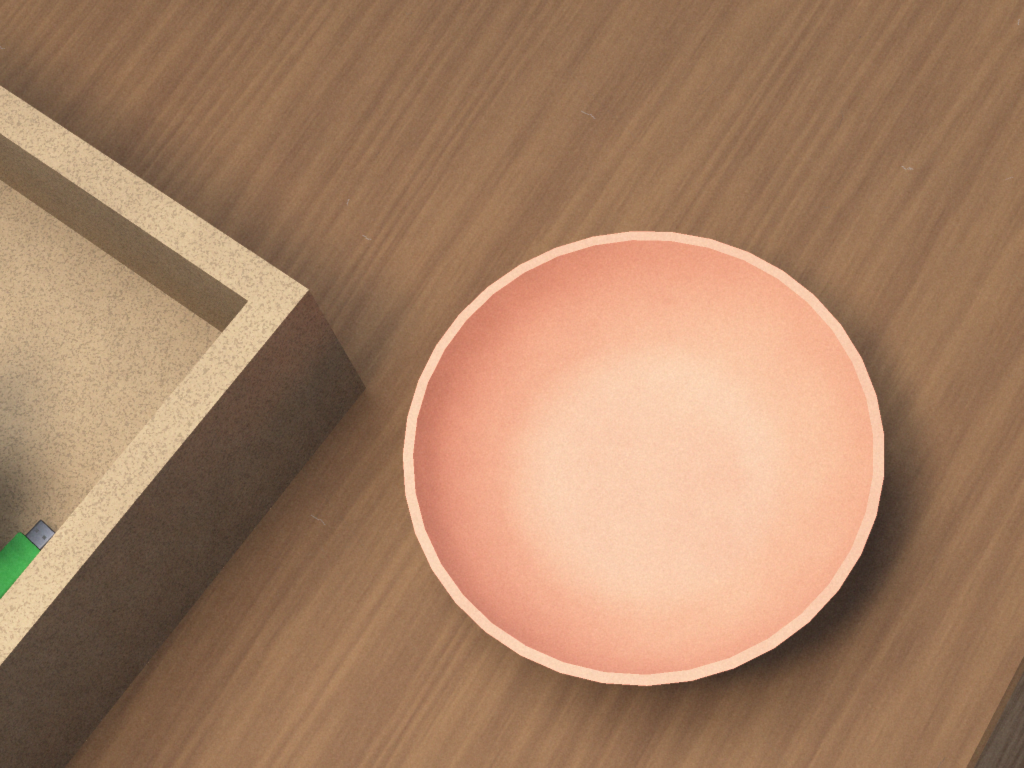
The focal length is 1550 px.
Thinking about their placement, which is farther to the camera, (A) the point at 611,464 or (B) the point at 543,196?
(B) the point at 543,196

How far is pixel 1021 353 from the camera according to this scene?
477 millimetres

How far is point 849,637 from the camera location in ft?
1.482

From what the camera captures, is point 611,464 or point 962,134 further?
point 962,134

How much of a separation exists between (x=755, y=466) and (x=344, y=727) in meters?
0.146

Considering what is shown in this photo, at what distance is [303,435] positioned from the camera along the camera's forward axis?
480mm

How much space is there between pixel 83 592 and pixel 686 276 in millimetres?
199

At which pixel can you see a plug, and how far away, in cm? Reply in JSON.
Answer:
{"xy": [22, 553], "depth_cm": 48.6}

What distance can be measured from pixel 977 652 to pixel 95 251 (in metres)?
0.313

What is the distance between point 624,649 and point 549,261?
11.8 cm

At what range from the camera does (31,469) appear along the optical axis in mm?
502

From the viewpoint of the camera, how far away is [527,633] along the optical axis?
43.6cm

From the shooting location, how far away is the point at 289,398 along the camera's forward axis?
1.504 feet

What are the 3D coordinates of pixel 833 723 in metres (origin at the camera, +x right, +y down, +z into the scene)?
(0.092, 0.097, 0.443)

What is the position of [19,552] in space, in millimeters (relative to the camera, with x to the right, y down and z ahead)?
(-154, 53, 486)

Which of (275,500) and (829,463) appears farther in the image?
(275,500)

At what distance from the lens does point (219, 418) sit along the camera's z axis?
42.9 centimetres

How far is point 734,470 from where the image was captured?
47.0 centimetres
